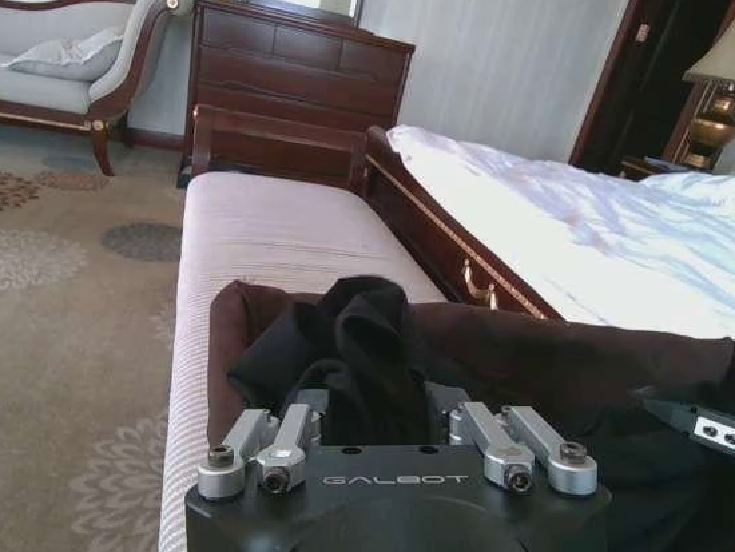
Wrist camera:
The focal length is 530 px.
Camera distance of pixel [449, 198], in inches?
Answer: 42.9in
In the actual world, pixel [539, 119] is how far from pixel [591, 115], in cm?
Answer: 35.7cm
